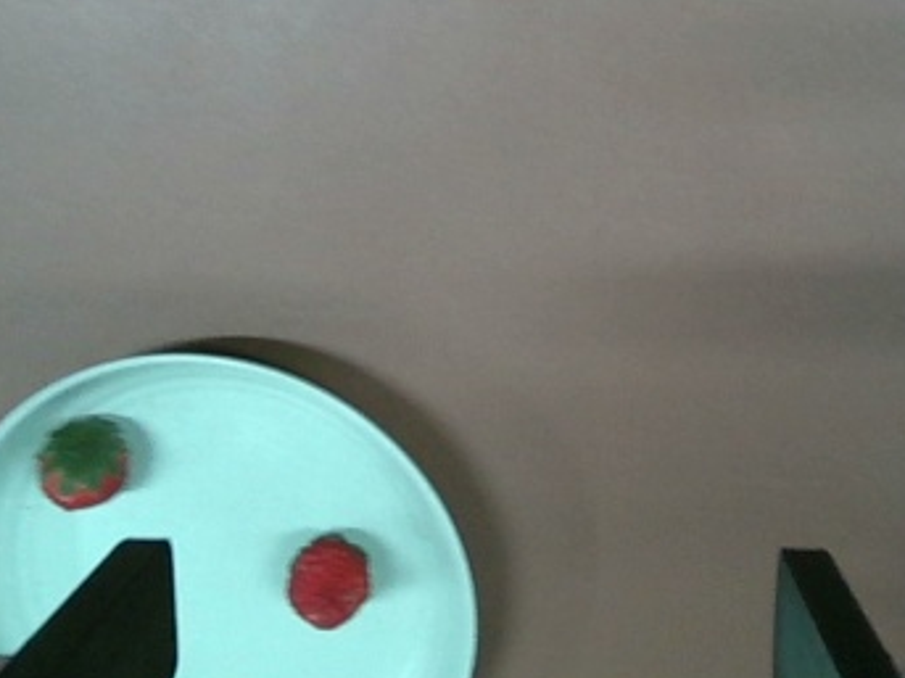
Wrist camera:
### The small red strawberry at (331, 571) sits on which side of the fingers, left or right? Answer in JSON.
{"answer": "left"}

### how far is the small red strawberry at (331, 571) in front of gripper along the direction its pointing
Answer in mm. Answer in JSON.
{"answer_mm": 194}

